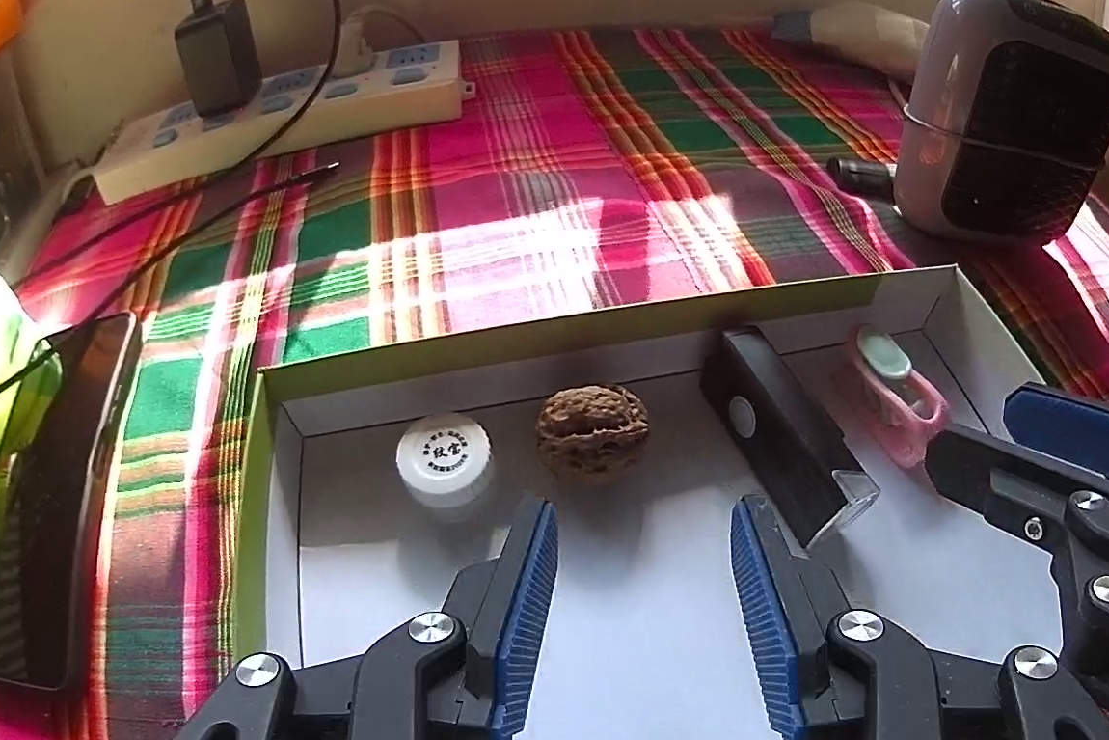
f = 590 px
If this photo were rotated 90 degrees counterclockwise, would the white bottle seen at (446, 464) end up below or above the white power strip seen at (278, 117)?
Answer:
above
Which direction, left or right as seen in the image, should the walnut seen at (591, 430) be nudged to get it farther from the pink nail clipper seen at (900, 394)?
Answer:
left
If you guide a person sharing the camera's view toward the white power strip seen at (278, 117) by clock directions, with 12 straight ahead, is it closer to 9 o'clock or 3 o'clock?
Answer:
9 o'clock
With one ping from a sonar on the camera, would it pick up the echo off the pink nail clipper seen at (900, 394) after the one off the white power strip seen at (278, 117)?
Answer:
no
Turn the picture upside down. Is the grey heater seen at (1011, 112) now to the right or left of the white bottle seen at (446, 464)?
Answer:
left
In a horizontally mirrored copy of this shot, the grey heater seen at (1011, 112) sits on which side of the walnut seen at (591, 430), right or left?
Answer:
left
